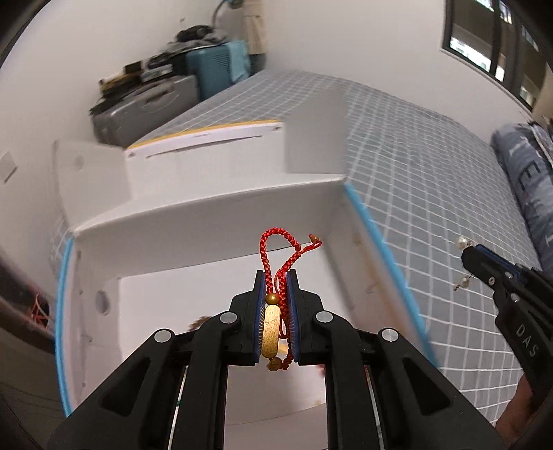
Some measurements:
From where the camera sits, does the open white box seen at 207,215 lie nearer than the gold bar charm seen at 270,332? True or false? False.
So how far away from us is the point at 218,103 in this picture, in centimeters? 71.6 cm.
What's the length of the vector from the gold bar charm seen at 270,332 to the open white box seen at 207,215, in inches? 6.2 in.
